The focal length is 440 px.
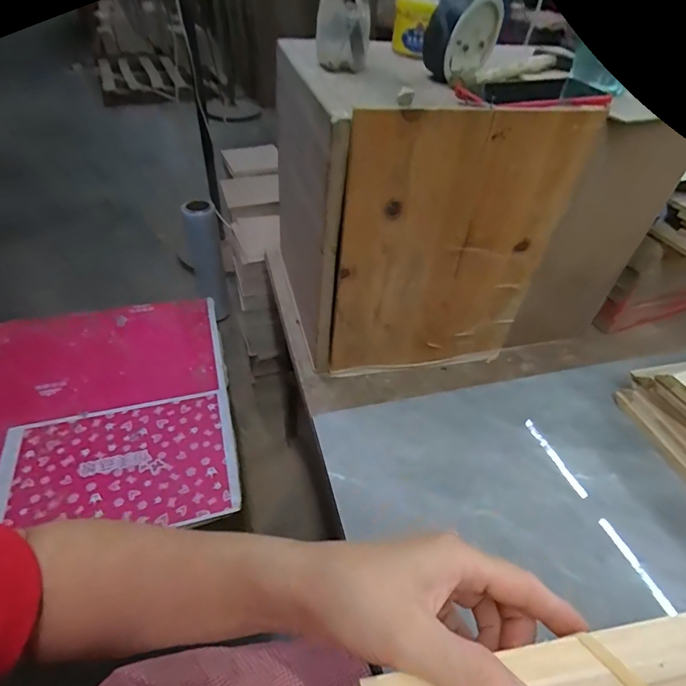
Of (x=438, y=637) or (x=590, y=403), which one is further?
(x=590, y=403)

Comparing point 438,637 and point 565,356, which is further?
point 565,356

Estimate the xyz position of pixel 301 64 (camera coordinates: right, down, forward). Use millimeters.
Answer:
(-52, -345, 542)

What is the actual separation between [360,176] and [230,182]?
91.4 cm

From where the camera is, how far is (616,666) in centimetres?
21.6

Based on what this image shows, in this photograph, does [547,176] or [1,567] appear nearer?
[1,567]

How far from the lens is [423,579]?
0.22 m

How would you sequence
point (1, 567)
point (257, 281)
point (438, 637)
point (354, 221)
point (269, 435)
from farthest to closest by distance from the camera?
point (269, 435)
point (257, 281)
point (354, 221)
point (1, 567)
point (438, 637)

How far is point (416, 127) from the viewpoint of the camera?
43.2cm

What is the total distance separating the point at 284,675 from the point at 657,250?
0.74 m

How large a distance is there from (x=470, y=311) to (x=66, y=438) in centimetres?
76.9

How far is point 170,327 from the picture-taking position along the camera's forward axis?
106.0 centimetres

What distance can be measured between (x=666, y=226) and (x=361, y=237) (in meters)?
0.49

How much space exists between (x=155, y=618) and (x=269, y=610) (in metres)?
0.08

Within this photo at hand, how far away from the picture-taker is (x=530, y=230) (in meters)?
0.56

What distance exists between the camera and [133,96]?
224.7 cm

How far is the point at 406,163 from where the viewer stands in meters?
0.46

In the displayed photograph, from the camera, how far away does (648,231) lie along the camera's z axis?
2.066 ft

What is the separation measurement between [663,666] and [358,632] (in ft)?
0.52

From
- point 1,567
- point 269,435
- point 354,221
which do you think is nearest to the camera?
point 1,567

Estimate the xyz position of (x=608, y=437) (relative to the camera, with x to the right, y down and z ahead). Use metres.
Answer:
(0.366, 0.130, 0.603)

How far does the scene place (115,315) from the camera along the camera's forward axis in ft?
3.43

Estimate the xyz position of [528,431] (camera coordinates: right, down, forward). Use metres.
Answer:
(0.253, 0.121, 0.597)
